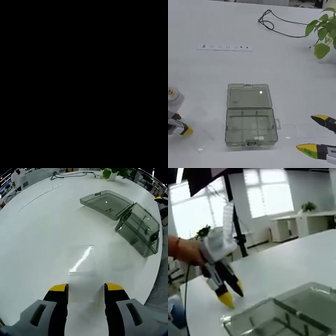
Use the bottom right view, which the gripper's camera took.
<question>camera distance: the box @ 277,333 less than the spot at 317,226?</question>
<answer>Yes</answer>
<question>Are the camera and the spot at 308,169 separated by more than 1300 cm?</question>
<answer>No</answer>
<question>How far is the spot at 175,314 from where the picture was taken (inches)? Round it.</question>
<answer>43 in</answer>
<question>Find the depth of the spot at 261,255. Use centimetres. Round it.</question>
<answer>94 cm</answer>
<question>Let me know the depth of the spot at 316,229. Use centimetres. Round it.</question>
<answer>406 cm</answer>
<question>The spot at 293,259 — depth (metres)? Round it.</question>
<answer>0.74 m</answer>
